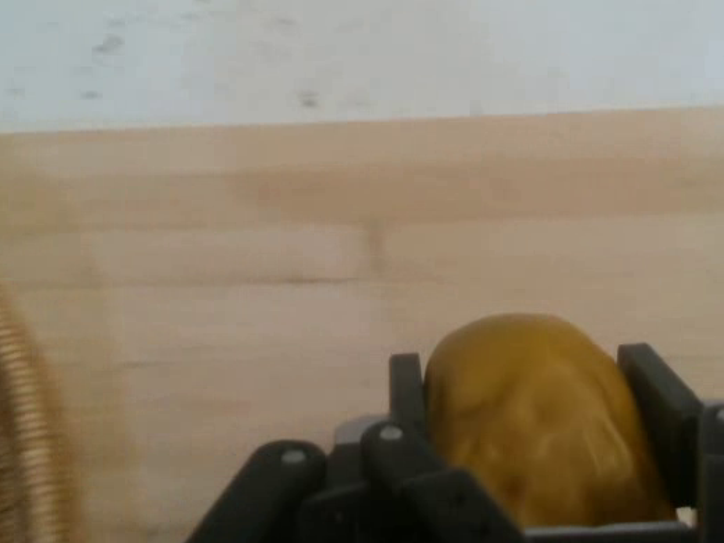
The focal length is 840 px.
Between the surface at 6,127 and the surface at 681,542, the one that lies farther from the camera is the surface at 6,127.
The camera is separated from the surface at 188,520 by 316 mm.
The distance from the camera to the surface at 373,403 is 320 mm.
